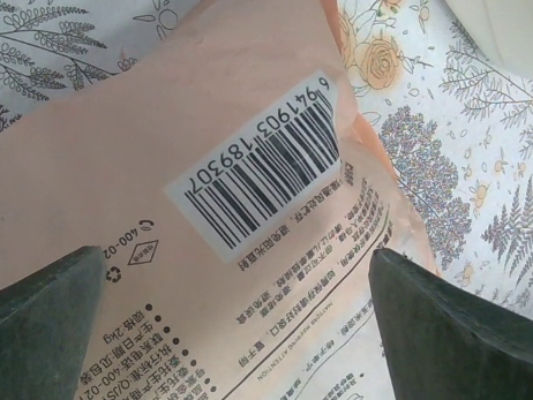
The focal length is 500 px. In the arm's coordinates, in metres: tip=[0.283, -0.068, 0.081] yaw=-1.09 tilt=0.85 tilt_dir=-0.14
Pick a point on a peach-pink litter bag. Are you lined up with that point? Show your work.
Peach-pink litter bag: pixel (207, 166)
Where the gripper would land if lowered straight down: (211, 242)
Offset right in the image ≈ 0.004 m
Offset up in the image ≈ 0.023 m
Image right, in the arm's axes = (cos(yaw), sin(yaw)) = (cos(-1.09), sin(-1.09)) = (0.462, -0.887)
Image up, in the arm's axes = (-sin(yaw), cos(yaw)) = (0.887, 0.462)
Move = offset right · image right + offset up · image up = 0.004 · (0.462, -0.887) + 0.023 · (0.887, 0.462) = (0.022, 0.007) m
Goal = tip + move = (0.283, -0.068) + (0.022, 0.007) = (0.305, -0.061) m
Distance to move = √(0.022² + 0.007²) = 0.023 m
Lined up (within 0.02 m)? 0.023 ≥ 0.02, so no
